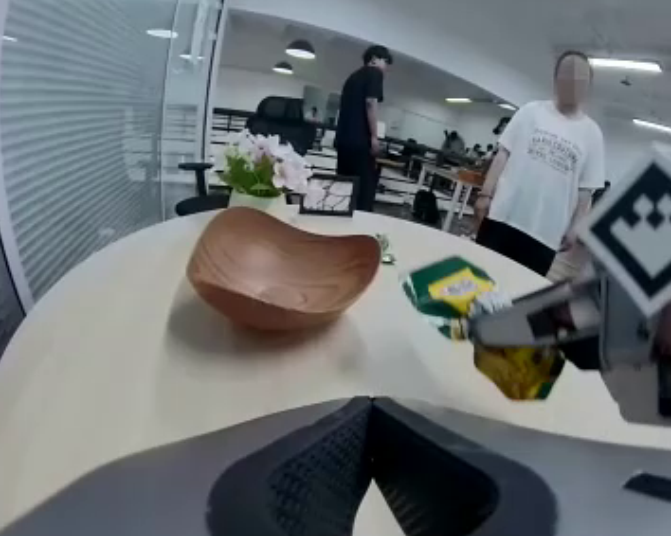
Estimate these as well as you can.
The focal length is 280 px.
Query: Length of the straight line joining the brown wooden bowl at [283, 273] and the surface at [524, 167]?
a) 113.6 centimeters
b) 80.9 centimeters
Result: a
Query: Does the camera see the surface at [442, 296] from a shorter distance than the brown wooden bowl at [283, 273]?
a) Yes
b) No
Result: a
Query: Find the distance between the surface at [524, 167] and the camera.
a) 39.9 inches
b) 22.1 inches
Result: a
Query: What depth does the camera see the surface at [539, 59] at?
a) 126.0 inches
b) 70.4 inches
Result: a
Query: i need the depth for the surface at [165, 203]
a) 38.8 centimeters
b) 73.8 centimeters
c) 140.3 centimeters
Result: c
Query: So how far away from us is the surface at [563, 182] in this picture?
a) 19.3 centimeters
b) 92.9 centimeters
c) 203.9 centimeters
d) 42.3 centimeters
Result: b
